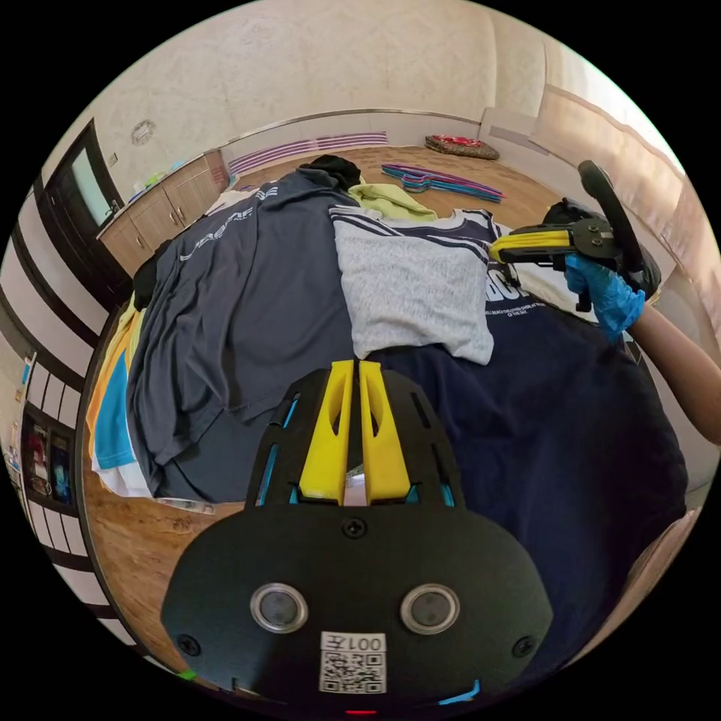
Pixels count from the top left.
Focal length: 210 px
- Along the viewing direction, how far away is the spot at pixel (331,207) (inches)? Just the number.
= 11.2
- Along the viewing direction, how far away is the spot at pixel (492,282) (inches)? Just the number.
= 10.3
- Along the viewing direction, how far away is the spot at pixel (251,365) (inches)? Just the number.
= 7.3
